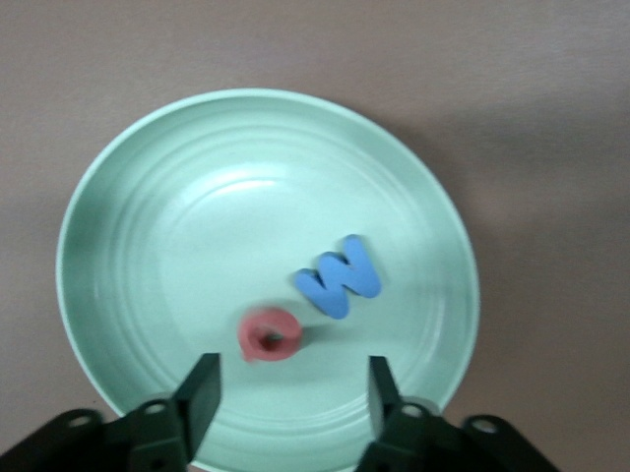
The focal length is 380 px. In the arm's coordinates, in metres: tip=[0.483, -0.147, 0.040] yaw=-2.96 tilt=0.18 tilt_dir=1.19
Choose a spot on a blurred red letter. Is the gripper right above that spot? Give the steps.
Blurred red letter: at (271, 336)
Going straight down, the gripper lands at: (306, 337)
Offset right in the picture ≈ -0.018 m
Offset up in the picture ≈ 0.001 m
Picture right, in the arm's axes = (cos(yaw), sin(yaw)) = (cos(-2.96), sin(-2.96)) = (-0.984, -0.181)
Picture up, in the arm's axes = (-sin(yaw), cos(yaw)) = (0.181, -0.984)
Move = offset right · picture right + offset up · picture up = -0.018 · (-0.984, -0.181) + 0.001 · (0.181, -0.984) = (0.018, 0.002) m
New position = tip + move = (0.483, -0.147) + (0.018, 0.002) = (0.501, -0.145) m
Distance to move = √(0.018² + 0.002²) = 0.018 m
Lined up (within 0.02 m)? 0.018 < 0.02, so yes
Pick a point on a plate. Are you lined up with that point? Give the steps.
Plate: at (148, 216)
Going straight down, the gripper lands at: (306, 337)
Offset right in the picture ≈ -0.080 m
Offset up in the picture ≈ 0.066 m
Picture right, in the arm's axes = (cos(yaw), sin(yaw)) = (cos(-2.96), sin(-2.96)) = (-0.984, -0.181)
Picture up, in the arm's axes = (-sin(yaw), cos(yaw)) = (0.181, -0.984)
Move = offset right · picture right + offset up · picture up = -0.080 · (-0.984, -0.181) + 0.066 · (0.181, -0.984) = (0.091, -0.050) m
New position = tip + move = (0.483, -0.147) + (0.091, -0.050) = (0.574, -0.197) m
Distance to move = √(0.091² + (-0.050)²) = 0.104 m
Lined up (within 0.02 m)? 0.104 ≥ 0.02, so no
